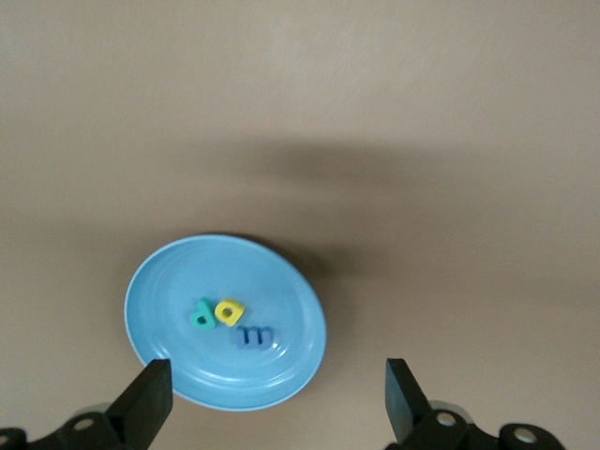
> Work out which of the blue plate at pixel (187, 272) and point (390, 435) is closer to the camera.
the blue plate at pixel (187, 272)
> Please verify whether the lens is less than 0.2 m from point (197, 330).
no
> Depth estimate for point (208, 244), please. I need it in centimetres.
33.7 cm
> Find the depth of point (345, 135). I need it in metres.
0.302 m
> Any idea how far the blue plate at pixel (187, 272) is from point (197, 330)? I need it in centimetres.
6.8 cm
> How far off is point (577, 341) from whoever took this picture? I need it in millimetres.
345 mm
